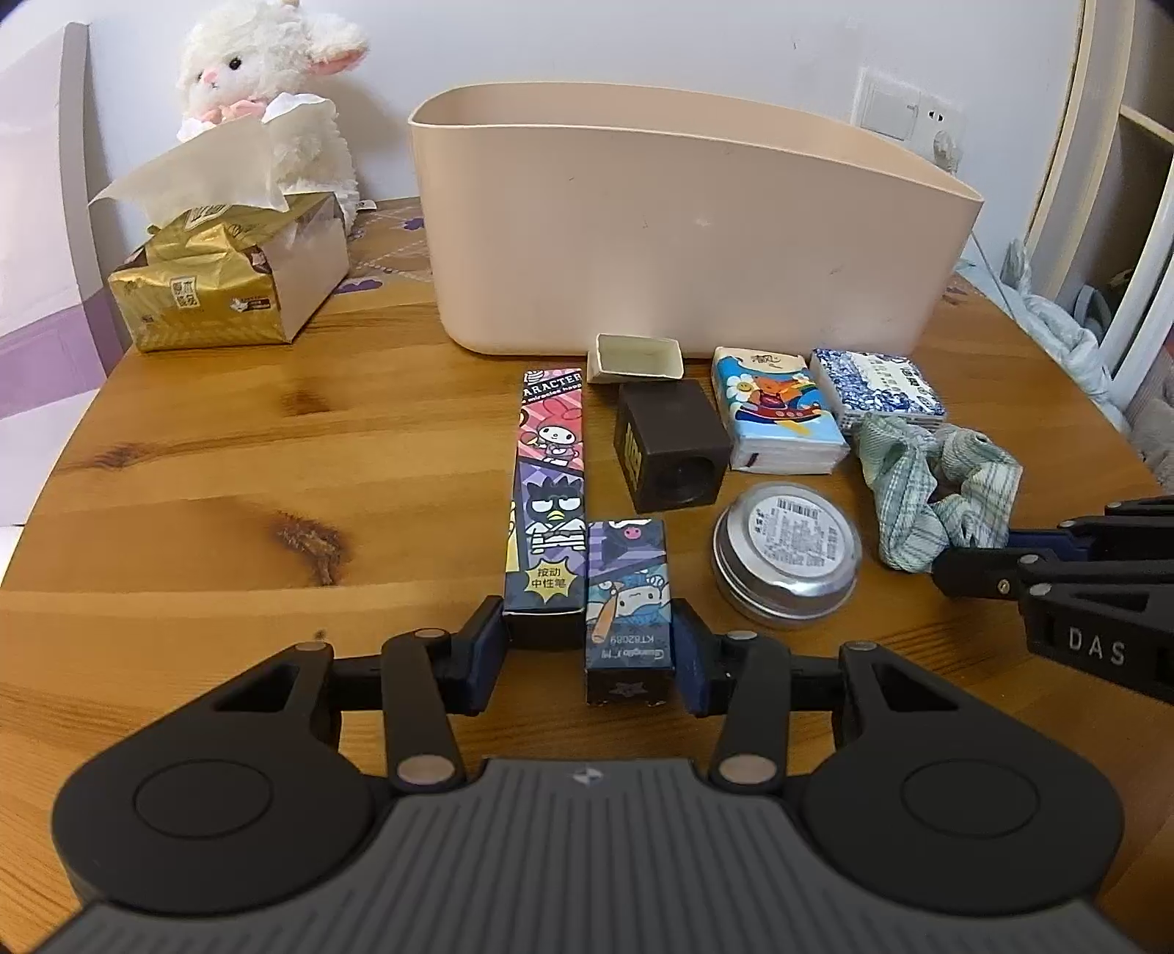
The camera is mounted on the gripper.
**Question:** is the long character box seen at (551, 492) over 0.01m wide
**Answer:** Yes.

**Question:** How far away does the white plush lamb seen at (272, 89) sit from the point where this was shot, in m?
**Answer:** 0.267m.

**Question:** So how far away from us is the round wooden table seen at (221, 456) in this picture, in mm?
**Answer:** 212mm.

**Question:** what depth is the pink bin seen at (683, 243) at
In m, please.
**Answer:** 0.209m.

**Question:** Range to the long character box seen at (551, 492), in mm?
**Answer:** 168mm.

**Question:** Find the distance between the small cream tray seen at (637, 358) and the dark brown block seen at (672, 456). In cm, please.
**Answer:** 4.3cm.

